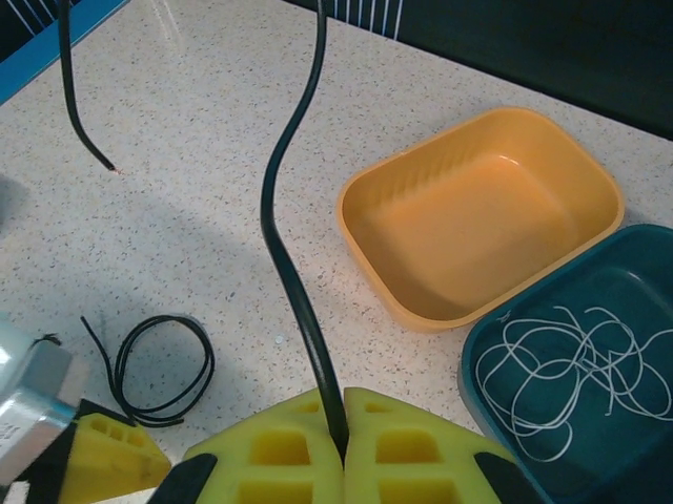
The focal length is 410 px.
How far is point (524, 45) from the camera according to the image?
47.9 centimetres

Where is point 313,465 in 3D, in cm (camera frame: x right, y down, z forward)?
(-0.4, 3.1, 6.0)

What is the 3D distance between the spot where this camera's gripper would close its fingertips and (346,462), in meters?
0.03

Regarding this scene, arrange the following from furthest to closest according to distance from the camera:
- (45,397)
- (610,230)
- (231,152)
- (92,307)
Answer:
(231,152) > (92,307) > (610,230) > (45,397)

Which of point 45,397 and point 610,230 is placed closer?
point 45,397

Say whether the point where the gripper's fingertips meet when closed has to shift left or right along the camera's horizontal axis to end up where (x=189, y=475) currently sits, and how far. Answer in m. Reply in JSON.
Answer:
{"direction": "left", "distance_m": 0.023}

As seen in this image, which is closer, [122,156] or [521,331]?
[521,331]

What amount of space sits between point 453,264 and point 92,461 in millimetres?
325

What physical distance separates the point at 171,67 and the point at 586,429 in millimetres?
602

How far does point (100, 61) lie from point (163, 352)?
40.9 cm

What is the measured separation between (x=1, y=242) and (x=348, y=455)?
0.50 meters

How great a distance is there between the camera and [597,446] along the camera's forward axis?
13.03 inches

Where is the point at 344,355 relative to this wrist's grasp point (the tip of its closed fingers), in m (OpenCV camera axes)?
(0.004, 0.054, 0.275)

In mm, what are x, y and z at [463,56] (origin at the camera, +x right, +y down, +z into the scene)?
(161, -258, 526)

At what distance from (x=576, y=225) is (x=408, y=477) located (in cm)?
42.5

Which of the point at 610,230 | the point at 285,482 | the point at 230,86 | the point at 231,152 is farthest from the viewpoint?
the point at 230,86

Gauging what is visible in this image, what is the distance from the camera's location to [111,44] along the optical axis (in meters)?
0.55

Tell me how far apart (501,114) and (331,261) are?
0.23 meters

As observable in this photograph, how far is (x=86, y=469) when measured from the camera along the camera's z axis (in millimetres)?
231

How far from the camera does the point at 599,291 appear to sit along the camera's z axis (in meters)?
0.39

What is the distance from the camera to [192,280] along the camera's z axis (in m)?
0.40

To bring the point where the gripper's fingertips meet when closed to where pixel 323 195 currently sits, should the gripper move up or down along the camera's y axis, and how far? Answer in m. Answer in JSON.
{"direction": "up", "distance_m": 0.099}

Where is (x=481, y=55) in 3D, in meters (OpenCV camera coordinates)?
(0.180, -0.253, 0.513)

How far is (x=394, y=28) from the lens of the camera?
541 millimetres

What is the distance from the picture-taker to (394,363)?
36.5cm

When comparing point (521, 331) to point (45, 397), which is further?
point (521, 331)

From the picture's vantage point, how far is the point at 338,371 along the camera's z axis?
36.2 centimetres
